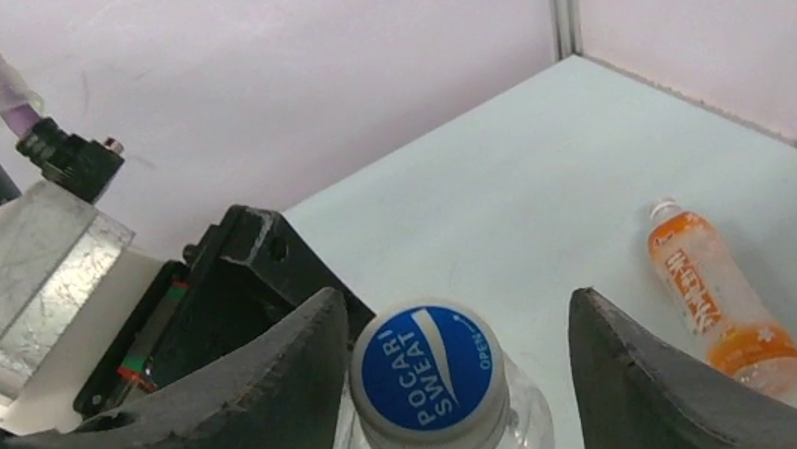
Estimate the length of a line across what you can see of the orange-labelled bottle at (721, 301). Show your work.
Physical span ~ 5.6 cm
Opposite edges: (690, 323), (747, 283)
Span in pixels = sqrt((747 - 690)**2 + (323 - 283)**2) = 70 px
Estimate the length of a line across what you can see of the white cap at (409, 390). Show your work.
Physical span ~ 2.7 cm
Opposite edges: (353, 400), (502, 376)
Span in pixels = sqrt((502 - 353)**2 + (400 - 376)**2) = 151 px
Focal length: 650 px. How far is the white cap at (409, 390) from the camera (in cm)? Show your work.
Distance = focal length * physical span / span in pixels = 650 * 2.7 / 151 = 11.6 cm
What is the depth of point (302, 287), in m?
0.208
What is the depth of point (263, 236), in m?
0.196
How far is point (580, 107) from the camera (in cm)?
84.9
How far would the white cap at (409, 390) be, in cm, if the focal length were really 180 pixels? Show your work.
Distance = focal length * physical span / span in pixels = 180 * 2.7 / 151 = 3.2 cm
